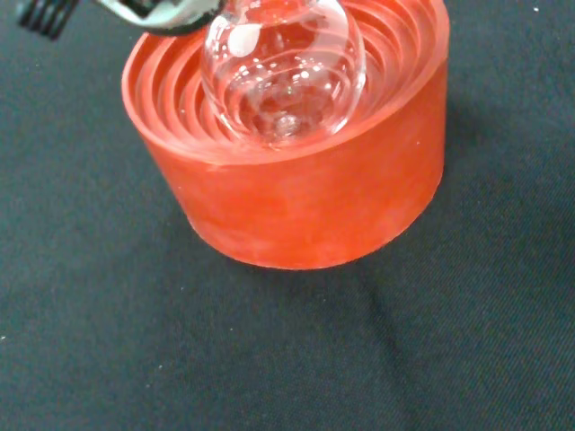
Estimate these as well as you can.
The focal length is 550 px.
Question: Check which of the point at [485, 21] and the point at [529, 147] is farther from the camera.
Answer: The point at [485, 21]

Question: camera to the point at [518, 17] distance pls
Use centimetres. Round it.
Answer: 22 cm

Question: Depth of the point at [128, 207] from the viewer? Use centimetres. Round it.
Answer: 20 cm

Question: Tell me the distance between the point at [278, 373] and the point at [485, 21]. Use centimetres. Round it.
Answer: 17 cm

Question: Would you say the point at [417, 61] lies more than 40 cm from where the camera is? Reply YES or NO.
Answer: NO

Question: From where this photo was taken, how far away is the point at [278, 373]? Use centimetres. Round it.
Answer: 15 cm

